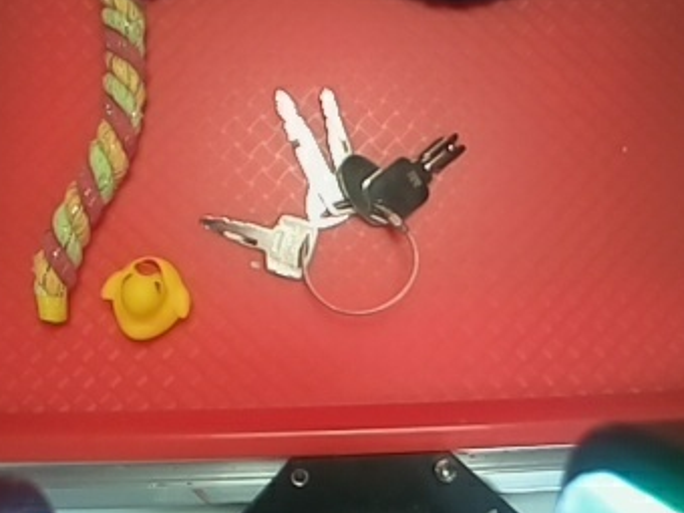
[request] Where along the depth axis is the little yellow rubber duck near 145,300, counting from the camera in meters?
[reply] roughly 0.279 meters
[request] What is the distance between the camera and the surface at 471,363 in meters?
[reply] roughly 0.290 meters
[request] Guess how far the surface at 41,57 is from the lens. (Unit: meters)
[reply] roughly 0.295 meters
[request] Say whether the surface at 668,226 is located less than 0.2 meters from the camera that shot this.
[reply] nope
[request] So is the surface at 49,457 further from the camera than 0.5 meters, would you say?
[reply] nope
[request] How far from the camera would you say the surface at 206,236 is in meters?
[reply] roughly 0.290 meters
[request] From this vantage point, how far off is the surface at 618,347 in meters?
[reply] roughly 0.294 meters
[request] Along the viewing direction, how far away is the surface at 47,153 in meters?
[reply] roughly 0.290 meters
